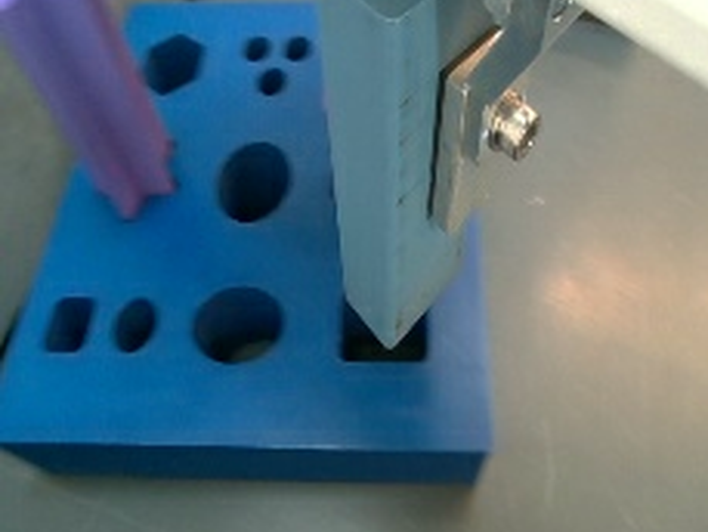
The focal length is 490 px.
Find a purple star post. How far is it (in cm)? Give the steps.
Location: (60, 23)
Endpoints: (34, 85), (125, 46)
Size in the image = sqrt((125 - 34)**2 + (85 - 46)**2) = 99 px
Actual size ~ 4.3 cm
Depth = focal length * actual size / size in the image = 490 * 4.3 / 99 = 21.3 cm
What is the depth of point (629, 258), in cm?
30.5
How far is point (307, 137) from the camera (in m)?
0.283
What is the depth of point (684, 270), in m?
0.301
